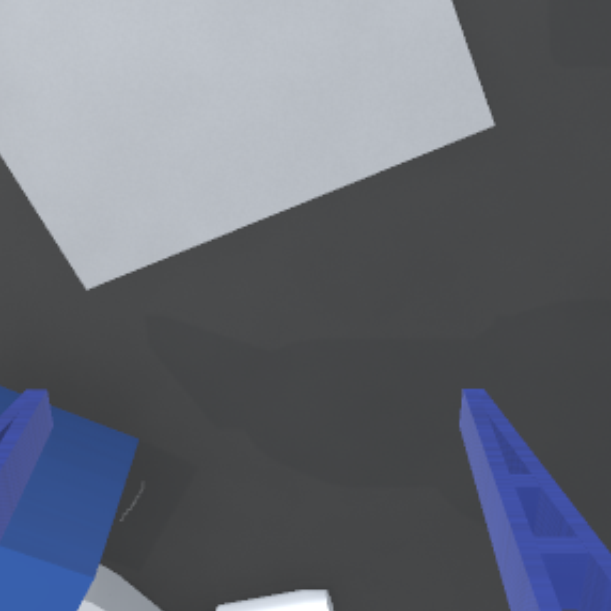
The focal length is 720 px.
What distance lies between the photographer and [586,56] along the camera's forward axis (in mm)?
141

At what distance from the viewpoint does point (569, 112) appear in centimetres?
14.7

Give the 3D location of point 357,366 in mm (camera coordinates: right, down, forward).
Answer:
(13, 14, 181)

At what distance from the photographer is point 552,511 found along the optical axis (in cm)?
11.2

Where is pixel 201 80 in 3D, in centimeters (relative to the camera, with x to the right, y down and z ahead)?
(-2.1, -4.6, 14.2)

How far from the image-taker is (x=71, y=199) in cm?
15.6

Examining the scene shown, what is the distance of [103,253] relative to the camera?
0.533 feet

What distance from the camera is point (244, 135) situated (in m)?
0.148

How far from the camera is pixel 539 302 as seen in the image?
0.171m

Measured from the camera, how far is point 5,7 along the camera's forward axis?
13.5 centimetres
